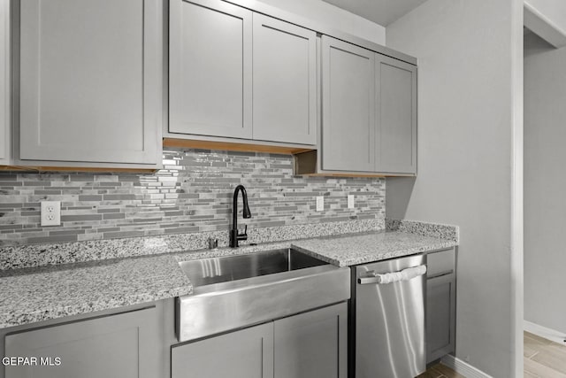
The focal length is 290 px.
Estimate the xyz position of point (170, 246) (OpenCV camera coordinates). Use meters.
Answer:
(-0.65, 0.33, 1.69)

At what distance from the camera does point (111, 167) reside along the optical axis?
1.33 meters

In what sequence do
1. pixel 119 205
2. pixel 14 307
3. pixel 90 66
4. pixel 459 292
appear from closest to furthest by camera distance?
pixel 14 307 → pixel 90 66 → pixel 119 205 → pixel 459 292

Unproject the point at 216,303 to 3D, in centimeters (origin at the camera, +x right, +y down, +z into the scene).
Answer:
(-26, 45, 116)

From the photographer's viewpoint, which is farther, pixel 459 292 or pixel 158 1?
pixel 459 292

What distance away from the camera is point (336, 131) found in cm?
193

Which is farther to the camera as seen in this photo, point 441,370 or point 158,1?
point 441,370

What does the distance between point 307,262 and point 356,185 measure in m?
0.96

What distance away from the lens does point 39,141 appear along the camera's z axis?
3.87ft

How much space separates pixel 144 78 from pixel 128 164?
405 mm

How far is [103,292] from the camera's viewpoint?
1.03m

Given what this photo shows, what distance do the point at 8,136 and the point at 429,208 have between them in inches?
97.6

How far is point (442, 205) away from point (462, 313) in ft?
2.46

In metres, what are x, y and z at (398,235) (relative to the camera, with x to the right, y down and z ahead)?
(0.88, 0.36, 2.24)

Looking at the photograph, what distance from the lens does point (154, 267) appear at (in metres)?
1.36

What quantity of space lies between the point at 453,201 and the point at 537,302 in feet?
4.71

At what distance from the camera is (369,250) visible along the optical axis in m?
1.72

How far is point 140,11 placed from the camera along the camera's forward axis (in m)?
1.35

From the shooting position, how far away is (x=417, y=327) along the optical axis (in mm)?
1801

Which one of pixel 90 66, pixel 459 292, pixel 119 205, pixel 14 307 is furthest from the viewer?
pixel 459 292

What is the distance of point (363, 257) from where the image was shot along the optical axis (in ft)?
5.18

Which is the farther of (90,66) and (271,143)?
(271,143)

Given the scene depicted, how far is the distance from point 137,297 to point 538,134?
10.8 ft
